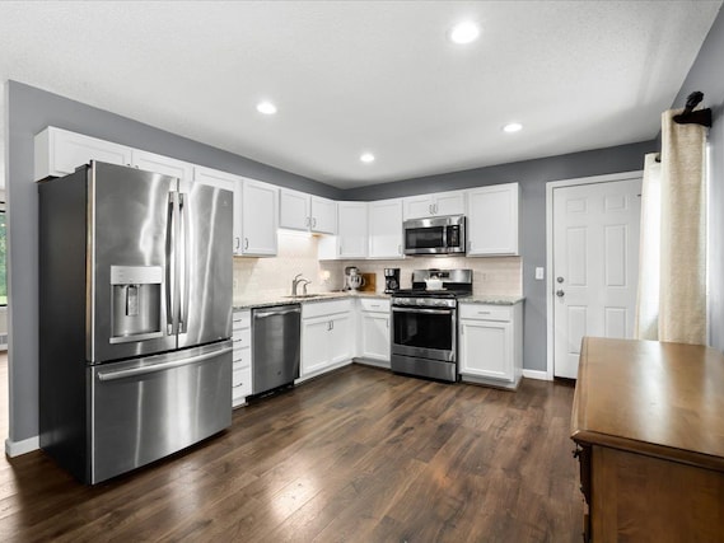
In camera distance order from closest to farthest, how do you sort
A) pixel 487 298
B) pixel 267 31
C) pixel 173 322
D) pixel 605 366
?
1. pixel 605 366
2. pixel 267 31
3. pixel 173 322
4. pixel 487 298

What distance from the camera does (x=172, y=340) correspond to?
2.38m

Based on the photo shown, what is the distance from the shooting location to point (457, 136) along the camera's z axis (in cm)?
348

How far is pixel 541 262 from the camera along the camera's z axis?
4.15m

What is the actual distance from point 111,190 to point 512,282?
3.96m

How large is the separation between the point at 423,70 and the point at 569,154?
2531 millimetres

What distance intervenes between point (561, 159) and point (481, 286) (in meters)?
1.65

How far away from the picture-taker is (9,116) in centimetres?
239

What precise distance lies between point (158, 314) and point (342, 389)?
80.9 inches

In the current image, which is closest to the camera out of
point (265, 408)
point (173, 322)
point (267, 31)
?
point (267, 31)

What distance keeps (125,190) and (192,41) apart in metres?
0.94

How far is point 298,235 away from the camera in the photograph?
4880 millimetres

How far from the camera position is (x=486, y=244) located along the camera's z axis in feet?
13.9

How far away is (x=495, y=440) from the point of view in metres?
2.66

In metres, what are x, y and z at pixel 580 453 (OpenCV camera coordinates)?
(0.67, 0.56, 1.14)

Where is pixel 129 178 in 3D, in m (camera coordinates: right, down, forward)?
(-1.42, -0.56, 2.20)

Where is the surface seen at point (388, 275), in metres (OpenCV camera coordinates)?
(0.37, 0.05, 5.08)

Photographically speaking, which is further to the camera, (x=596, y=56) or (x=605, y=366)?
(x=596, y=56)

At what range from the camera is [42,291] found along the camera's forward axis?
96.6 inches

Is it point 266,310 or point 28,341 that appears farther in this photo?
point 266,310

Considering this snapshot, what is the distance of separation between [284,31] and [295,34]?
0.21ft

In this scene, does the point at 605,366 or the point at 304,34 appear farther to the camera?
the point at 304,34

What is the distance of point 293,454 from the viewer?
2435 millimetres
